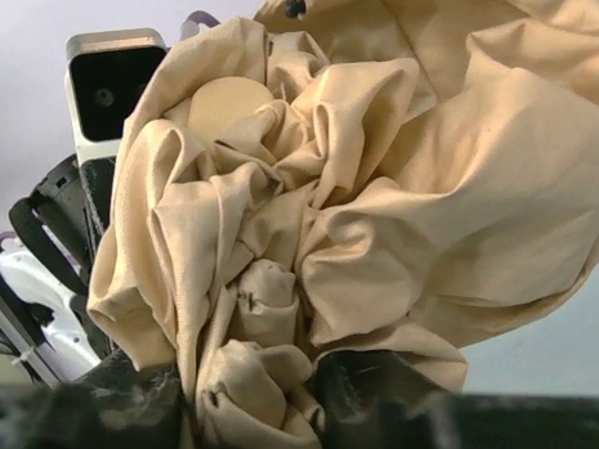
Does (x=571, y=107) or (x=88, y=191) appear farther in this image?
(x=88, y=191)

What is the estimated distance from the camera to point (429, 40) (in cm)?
13.0

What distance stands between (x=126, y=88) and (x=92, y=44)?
22 mm

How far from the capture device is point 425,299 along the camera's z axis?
11.1cm

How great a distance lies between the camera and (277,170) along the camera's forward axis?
103 mm

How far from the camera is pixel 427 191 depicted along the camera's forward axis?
0.346 ft

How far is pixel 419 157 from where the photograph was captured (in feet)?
0.356

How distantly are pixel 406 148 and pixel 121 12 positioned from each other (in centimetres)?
63.6

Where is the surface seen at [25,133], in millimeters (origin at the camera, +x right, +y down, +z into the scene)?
(-346, -115, 674)

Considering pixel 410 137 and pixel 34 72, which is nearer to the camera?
pixel 410 137

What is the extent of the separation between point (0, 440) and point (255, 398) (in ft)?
0.170

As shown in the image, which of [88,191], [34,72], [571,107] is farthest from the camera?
[34,72]

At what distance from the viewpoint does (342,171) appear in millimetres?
102

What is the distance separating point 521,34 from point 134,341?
0.102m

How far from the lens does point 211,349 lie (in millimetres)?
91

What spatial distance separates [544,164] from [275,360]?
0.060 metres

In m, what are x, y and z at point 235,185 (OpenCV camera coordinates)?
(-0.011, -0.007, 0.096)

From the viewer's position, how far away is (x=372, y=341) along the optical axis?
100 millimetres

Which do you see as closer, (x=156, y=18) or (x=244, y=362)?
(x=244, y=362)

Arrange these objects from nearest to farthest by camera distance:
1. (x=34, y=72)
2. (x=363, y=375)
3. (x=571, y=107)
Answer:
(x=363, y=375), (x=571, y=107), (x=34, y=72)

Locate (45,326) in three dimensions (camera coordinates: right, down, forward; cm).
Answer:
(-25.0, 10.0, 52.8)

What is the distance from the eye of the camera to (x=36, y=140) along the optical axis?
0.678m
